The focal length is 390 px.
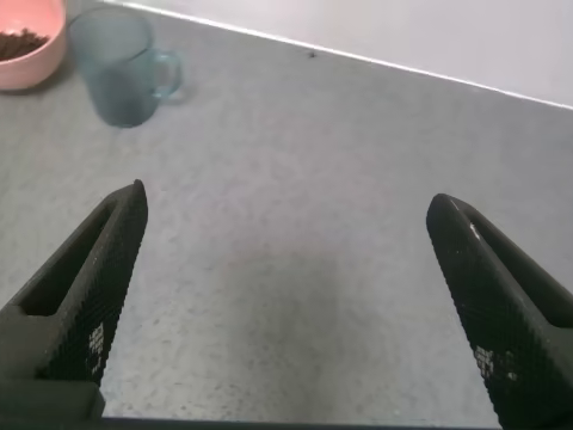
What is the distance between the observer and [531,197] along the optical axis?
21.25 inches

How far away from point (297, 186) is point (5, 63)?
344 millimetres

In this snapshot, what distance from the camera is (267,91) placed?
53.8 centimetres

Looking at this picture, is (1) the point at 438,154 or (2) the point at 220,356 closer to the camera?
(2) the point at 220,356

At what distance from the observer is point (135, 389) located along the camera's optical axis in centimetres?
33.8

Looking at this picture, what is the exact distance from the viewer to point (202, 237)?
1.373ft

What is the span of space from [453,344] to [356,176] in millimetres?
219

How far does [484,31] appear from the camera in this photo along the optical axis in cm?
55.5

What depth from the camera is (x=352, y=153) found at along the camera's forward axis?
0.515m

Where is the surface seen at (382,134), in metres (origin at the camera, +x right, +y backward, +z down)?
(0.130, -0.541, -0.110)

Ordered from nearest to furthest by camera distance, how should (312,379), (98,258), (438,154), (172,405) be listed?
1. (98,258)
2. (172,405)
3. (312,379)
4. (438,154)

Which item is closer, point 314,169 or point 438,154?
point 314,169

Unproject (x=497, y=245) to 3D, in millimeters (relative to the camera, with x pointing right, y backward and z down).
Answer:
(52, -101, 8)

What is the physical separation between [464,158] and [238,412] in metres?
0.436

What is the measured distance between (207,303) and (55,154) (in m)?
0.249

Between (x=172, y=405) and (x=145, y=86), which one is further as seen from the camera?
(x=145, y=86)

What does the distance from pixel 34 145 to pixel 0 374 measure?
17.91 inches

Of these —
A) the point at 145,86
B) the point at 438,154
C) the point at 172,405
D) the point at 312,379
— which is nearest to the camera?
the point at 172,405

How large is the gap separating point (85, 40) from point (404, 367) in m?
0.470

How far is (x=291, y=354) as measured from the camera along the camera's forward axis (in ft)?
1.251

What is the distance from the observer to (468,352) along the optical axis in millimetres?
419

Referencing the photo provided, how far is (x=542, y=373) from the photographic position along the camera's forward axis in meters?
0.077

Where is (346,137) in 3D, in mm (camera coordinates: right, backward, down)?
(79, -525, -102)
